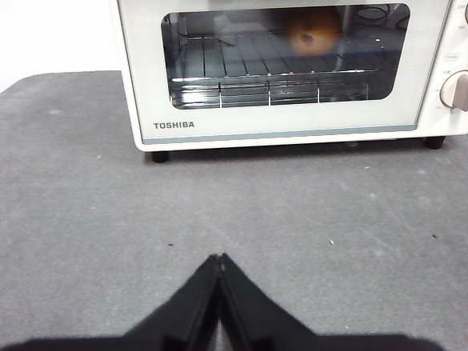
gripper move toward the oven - Right: 0.5 cm / up: 3.6 cm / forward: 26.9 cm
